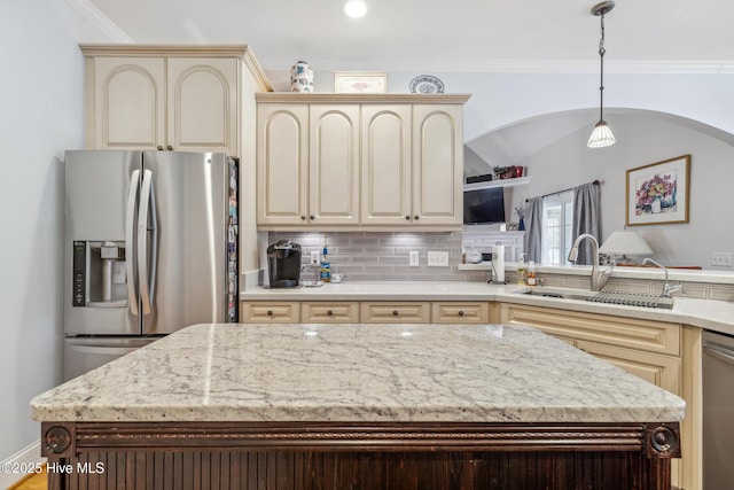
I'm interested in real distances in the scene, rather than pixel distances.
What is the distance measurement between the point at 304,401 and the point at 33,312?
2130 mm

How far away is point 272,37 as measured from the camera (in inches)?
100

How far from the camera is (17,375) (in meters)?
1.76

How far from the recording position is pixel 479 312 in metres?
2.25

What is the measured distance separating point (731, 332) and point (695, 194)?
10.3ft

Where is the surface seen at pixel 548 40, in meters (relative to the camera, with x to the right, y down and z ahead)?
(1.43, -1.60, 2.59)

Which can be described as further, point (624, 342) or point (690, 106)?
point (690, 106)

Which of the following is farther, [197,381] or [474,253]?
[474,253]

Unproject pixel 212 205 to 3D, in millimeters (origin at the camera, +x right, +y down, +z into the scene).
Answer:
(-950, -240, 2037)

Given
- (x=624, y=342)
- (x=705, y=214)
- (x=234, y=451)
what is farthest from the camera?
(x=705, y=214)

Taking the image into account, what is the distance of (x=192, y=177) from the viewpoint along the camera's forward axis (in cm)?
201

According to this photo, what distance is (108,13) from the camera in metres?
2.30

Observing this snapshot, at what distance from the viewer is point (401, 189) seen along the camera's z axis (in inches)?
102

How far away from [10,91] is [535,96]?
3605 mm

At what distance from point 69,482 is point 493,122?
3.28 meters

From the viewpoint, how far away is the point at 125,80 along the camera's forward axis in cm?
222

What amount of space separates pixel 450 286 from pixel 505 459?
6.53ft

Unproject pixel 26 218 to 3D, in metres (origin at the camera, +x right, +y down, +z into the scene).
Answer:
(-1.86, -0.14, 1.80)

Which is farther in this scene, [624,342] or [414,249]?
[414,249]

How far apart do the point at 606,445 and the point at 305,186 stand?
2.32m

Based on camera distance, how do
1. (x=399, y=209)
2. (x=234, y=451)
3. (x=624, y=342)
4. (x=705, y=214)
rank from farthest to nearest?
(x=705, y=214) > (x=399, y=209) > (x=624, y=342) > (x=234, y=451)

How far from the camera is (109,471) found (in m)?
0.65

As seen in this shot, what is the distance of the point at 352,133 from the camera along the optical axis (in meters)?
2.60
